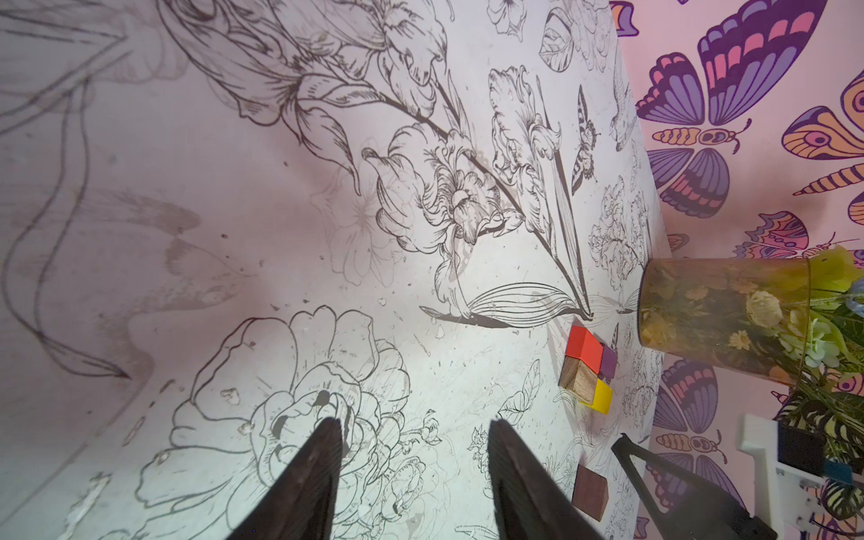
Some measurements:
can u tell if the plain-wood block @ (589, 488) is left or right of gripper
Use a full sentence.
=> To bring the tool in line with the plain-wood block @ (589, 488), nudge it right.
how far left or right do the fingers have to go to be in line with the red block @ (583, 345)
A rough figure will do. Use a full sentence.
=> The side-to-side move that centers the gripper on the red block @ (583, 345) is 16 centimeters to the right.
Do I correct left or right to get aligned with the yellow rectangular block @ (601, 403)? Use a full sentence.
=> In the photo, the yellow rectangular block @ (601, 403) is found to the right of the gripper.
Looking down from my wrist, is the purple block @ (610, 357) off to my left?
=> No
How far does the hand have to reach forward to get level with the purple block @ (610, 357)? A rough figure will do. Use a full sentence.
=> Depth-wise, along the approach, the purple block @ (610, 357) lies in front of the fingers by 21 centimeters.
